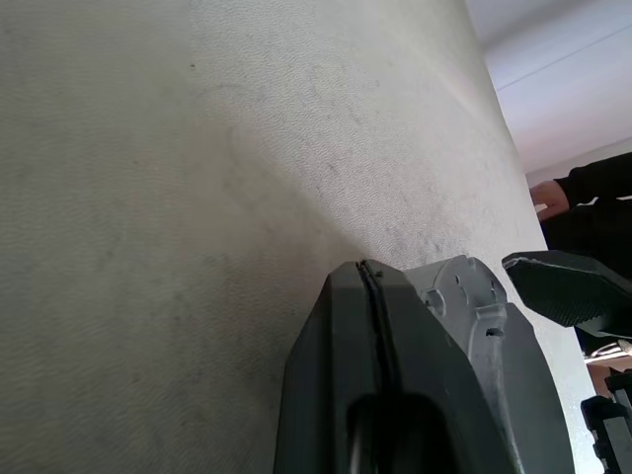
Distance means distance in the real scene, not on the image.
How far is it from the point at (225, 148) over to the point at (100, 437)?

approx. 69 mm

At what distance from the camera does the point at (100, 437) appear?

approx. 62 mm

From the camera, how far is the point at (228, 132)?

approx. 103 mm

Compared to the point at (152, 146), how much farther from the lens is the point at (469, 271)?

approx. 38 mm

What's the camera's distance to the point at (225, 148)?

approx. 101 mm

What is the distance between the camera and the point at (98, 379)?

approx. 64 mm

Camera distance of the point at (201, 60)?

approx. 104 mm

